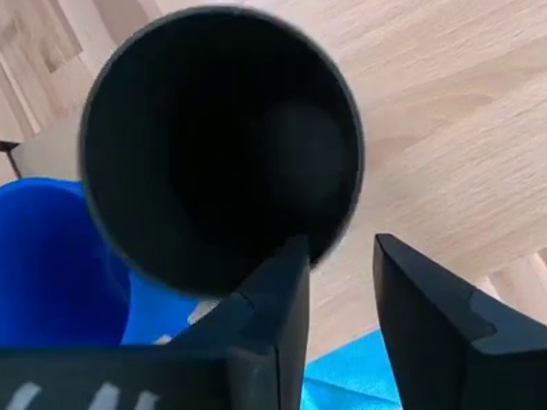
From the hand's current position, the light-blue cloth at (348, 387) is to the right.
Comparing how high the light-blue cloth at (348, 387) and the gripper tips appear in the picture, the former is lower.
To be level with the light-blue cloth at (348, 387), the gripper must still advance 17.7 centimetres.
